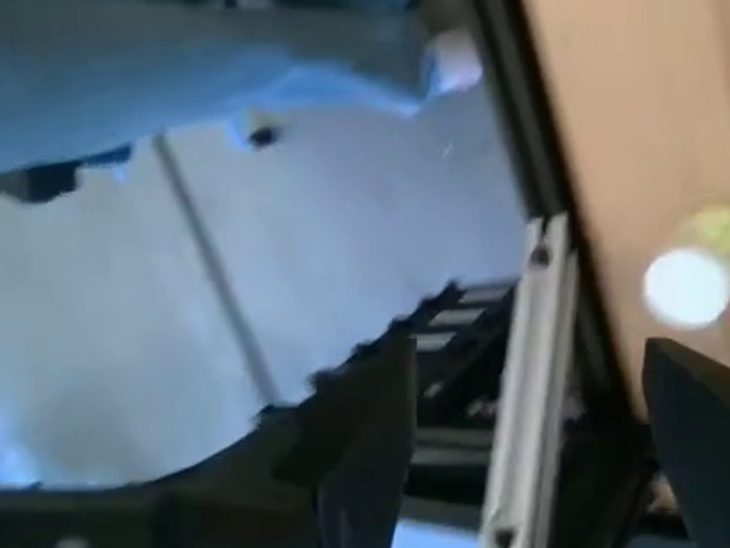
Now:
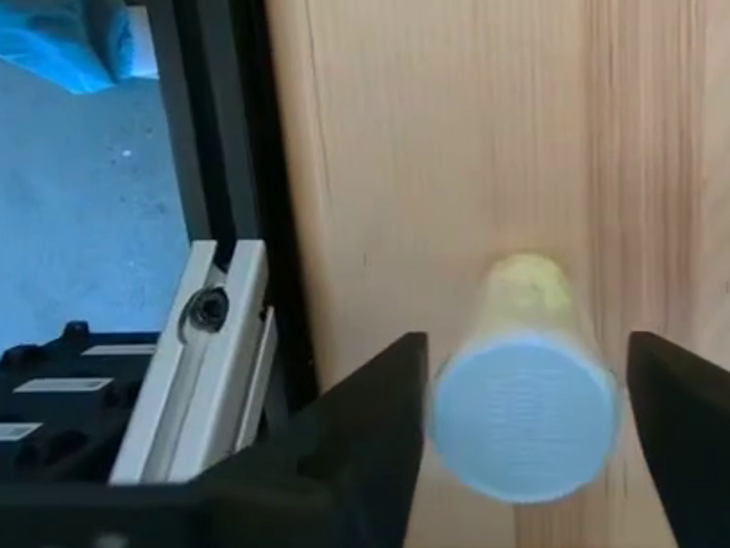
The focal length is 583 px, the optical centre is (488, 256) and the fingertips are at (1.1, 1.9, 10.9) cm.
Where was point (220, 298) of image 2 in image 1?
[547, 249]
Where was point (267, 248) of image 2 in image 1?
[567, 218]
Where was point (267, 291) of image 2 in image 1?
[570, 242]
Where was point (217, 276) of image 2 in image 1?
[543, 238]
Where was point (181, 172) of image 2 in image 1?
[512, 169]
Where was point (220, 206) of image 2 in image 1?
[535, 188]
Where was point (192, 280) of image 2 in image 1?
[531, 242]
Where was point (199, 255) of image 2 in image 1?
[532, 228]
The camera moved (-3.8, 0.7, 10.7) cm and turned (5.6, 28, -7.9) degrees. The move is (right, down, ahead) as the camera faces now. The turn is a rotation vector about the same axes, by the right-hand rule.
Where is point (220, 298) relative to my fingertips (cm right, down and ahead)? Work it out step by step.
Same point in image 1: (547, 249)
Lens distortion: small, but the parallax is too slight for a reliable depth
Depth by eye: about 13.4 cm
Right of the camera = (x - centre x) * depth / focal length = (220 - 488) * 13.4 / 583 = -6.2 cm
Down from the camera = (y - centre y) * depth / focal length = (298 - 256) * 13.4 / 583 = 1.0 cm
Offset = (right, down, depth) - fingertips = (-6.2, 1.0, 13.4) - (1.1, 1.9, 10.9) = (-7.3, -0.9, 2.5) cm
Would the fingertips close on that exact spot? no
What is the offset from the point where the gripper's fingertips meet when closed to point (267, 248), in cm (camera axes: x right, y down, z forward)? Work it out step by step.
Same point in image 1: (567, 218)
Lens distortion: small, but the parallax is too slight for a reliable depth
Depth by eye: about 14.1 cm
Right of the camera = (x - centre x) * depth / focal length = (267 - 488) * 14.1 / 583 = -5.3 cm
Down from the camera = (y - centre y) * depth / focal length = (248 - 256) * 14.1 / 583 = -0.2 cm
Offset = (right, down, depth) - fingertips = (-5.3, -0.2, 14.1) - (1.1, 1.9, 10.9) = (-6.4, -2.1, 3.2) cm
Would the fingertips close on that exact spot? no
